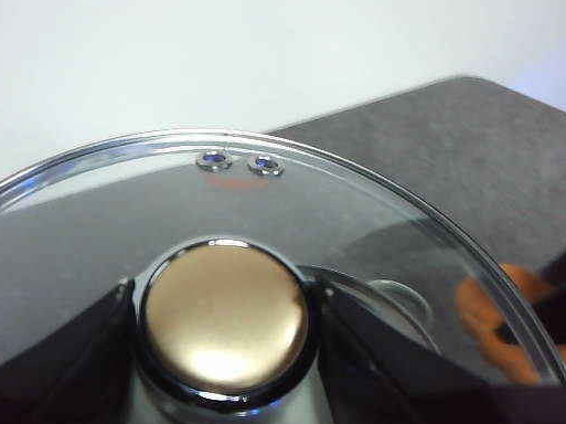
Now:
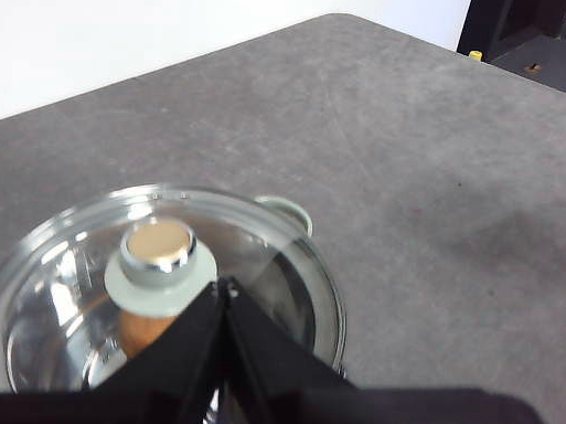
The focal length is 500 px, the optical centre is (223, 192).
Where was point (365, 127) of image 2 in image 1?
[492, 203]
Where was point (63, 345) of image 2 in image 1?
hidden
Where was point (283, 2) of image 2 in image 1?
[410, 66]
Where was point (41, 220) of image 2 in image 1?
hidden
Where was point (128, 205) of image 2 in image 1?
hidden
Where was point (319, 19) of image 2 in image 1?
[447, 81]
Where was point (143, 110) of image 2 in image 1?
hidden
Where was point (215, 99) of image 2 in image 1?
hidden
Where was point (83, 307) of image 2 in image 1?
hidden
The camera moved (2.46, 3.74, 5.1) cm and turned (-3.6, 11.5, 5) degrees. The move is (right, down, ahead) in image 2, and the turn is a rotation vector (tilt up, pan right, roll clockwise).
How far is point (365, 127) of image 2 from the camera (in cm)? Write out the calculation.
In image 1: (492, 203)
Lens distortion: small
Without the rotation = (492, 203) rotated by (3.6, -11.5, -5) degrees = (373, 154)
Shift in y = 154 - 127 = 27 px
Pixels from centre = 154 - 192 = -38 px
Depth = (focal length * move down - pixels from centre * move ahead) / shift = (500 * 3.74 - (-38) * 5.1) / 27 = (1870 - (-193.8)) / 27 = 2063.8 / 27 = 76.4 cm
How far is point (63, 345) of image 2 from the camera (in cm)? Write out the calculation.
In image 1: hidden, so can't triangulate
Depth ~ 39.6 cm
